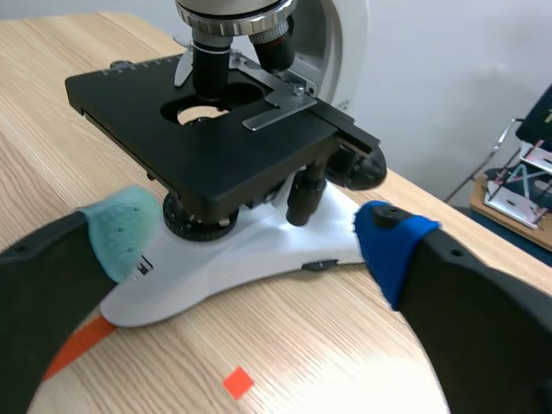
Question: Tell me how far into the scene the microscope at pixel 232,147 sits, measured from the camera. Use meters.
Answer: ~0.191m

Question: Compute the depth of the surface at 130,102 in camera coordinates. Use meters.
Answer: ~0.204m

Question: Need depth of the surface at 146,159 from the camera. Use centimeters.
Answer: ~17.7cm

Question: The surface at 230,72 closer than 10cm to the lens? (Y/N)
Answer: N

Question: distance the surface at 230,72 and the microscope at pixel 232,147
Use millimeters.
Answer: ~91mm

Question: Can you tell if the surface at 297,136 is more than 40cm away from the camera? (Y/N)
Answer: N

